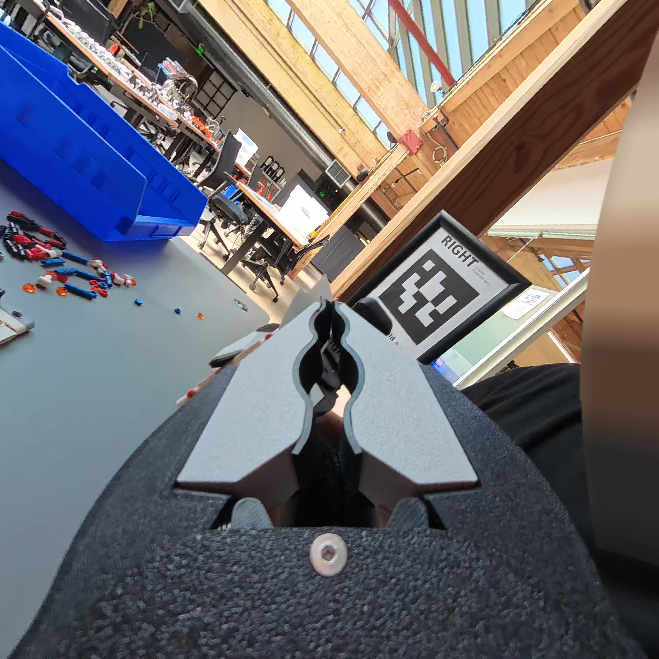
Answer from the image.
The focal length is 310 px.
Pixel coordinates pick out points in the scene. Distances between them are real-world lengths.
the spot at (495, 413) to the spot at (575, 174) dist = 3723 millimeters
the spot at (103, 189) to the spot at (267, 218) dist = 2614 millimeters
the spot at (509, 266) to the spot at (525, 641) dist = 616 millimeters
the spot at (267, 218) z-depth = 2846 millimeters
